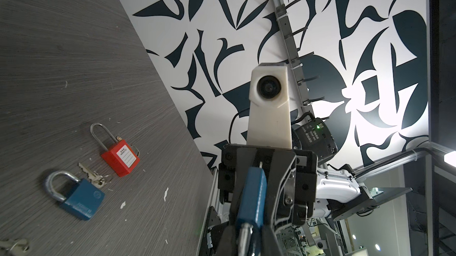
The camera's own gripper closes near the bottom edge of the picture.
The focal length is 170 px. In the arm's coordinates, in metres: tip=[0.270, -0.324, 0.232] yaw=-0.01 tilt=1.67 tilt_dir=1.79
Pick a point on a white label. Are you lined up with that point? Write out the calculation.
White label: pixel (125, 153)
Going straight down, the gripper lands: below the image
Error right in the image ≈ -0.069 m
Error up in the image ≈ 0.200 m
Image right, in the arm's axes = (cos(yaw), sin(yaw)) = (cos(-0.01), sin(-0.01)) = (1.000, -0.010)
Image up, in the arm's axes = (-sin(yaw), cos(yaw)) = (0.010, 1.000)
Move = error right · image right + error up · image up = -0.069 · (1.000, -0.010) + 0.200 · (0.010, 1.000) = (-0.067, 0.201) m
Goal = tip + move = (0.270, -0.324) + (-0.067, 0.201) = (0.203, -0.123) m
Distance to move = √((-0.067)² + 0.201²) = 0.212 m
Lined up (within 0.02 m)? 0.212 ≥ 0.02, so no
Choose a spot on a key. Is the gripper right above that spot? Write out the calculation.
Key: pixel (97, 179)
Going straight down, the gripper lands: below the image
Error right in the image ≈ -0.055 m
Error up in the image ≈ 0.155 m
Image right, in the arm's axes = (cos(yaw), sin(yaw)) = (cos(-0.01), sin(-0.01)) = (1.000, -0.010)
Image up, in the arm's axes = (-sin(yaw), cos(yaw)) = (0.010, 1.000)
Move = error right · image right + error up · image up = -0.055 · (1.000, -0.010) + 0.155 · (0.010, 1.000) = (-0.053, 0.156) m
Goal = tip + move = (0.270, -0.324) + (-0.053, 0.156) = (0.217, -0.168) m
Distance to move = √((-0.053)² + 0.156²) = 0.165 m
Lined up (within 0.02 m)? 0.165 ≥ 0.02, so no
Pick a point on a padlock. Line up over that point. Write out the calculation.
Padlock: pixel (82, 202)
Going straight down, the gripper lands: below the image
Error right in the image ≈ -0.041 m
Error up in the image ≈ 0.113 m
Image right, in the arm's axes = (cos(yaw), sin(yaw)) = (cos(-0.01), sin(-0.01)) = (1.000, -0.010)
Image up, in the arm's axes = (-sin(yaw), cos(yaw)) = (0.010, 1.000)
Move = error right · image right + error up · image up = -0.041 · (1.000, -0.010) + 0.113 · (0.010, 1.000) = (-0.040, 0.113) m
Goal = tip + move = (0.270, -0.324) + (-0.040, 0.113) = (0.230, -0.211) m
Distance to move = √((-0.040)² + 0.113²) = 0.120 m
Lined up to begin with (within 0.02 m)? 0.120 ≥ 0.02, so no
